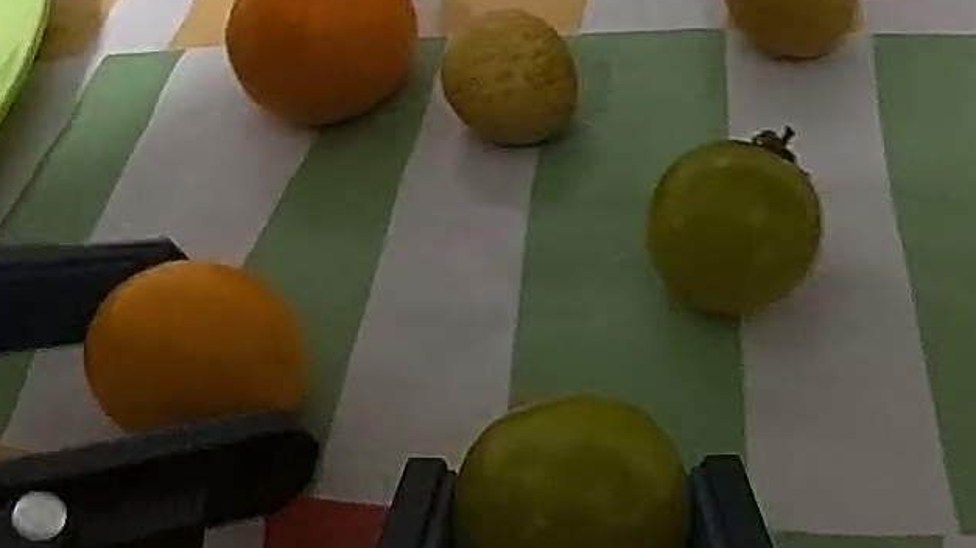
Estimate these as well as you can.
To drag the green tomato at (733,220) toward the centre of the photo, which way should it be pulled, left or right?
left
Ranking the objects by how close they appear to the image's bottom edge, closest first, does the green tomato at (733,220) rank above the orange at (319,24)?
yes
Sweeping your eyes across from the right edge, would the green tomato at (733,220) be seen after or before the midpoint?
before
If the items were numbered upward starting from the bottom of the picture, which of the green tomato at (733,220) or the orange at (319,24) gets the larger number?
the orange
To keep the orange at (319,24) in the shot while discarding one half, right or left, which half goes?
right
